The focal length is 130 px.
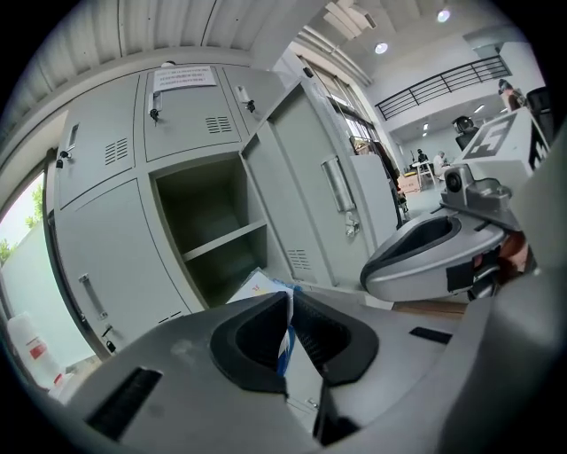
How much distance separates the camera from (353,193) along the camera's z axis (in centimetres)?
18.6

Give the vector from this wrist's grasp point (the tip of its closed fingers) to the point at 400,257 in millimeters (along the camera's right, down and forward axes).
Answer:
(73, -31, -34)

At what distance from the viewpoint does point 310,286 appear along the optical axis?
1.361ft

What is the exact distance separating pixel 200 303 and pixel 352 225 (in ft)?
1.159

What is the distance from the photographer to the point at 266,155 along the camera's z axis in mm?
291

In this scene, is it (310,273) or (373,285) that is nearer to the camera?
(373,285)

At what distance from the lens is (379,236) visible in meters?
0.611

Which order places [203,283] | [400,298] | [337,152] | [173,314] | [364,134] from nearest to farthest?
[400,298] → [337,152] → [173,314] → [203,283] → [364,134]

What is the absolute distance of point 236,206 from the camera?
0.614m

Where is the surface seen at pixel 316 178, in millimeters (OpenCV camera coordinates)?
(56, -87, 233)

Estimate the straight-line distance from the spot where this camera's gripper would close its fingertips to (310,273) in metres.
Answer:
0.246

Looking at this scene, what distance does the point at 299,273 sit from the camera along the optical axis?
38.2cm

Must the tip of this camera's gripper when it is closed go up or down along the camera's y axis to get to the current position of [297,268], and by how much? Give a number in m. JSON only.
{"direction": "down", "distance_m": 0.068}

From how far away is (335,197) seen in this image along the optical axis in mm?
218

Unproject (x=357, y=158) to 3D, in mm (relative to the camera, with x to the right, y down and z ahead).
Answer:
(346, -330, 562)

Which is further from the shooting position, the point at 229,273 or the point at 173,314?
the point at 229,273

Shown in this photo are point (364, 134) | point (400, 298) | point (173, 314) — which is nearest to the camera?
point (400, 298)

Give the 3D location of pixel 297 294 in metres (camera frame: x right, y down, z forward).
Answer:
(0.009, 0.056, 0.102)

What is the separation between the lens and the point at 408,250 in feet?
0.320

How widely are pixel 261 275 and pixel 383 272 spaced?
12.1cm

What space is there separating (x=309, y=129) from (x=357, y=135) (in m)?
3.647

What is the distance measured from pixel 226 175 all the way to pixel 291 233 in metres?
0.361

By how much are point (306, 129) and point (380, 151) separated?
88.80 inches

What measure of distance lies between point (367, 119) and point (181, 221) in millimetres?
5552

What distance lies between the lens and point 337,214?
9.06 inches

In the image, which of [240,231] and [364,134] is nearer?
[240,231]

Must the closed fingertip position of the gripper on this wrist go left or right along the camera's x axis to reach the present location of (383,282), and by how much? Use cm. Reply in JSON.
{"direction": "right", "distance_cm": 5.6}
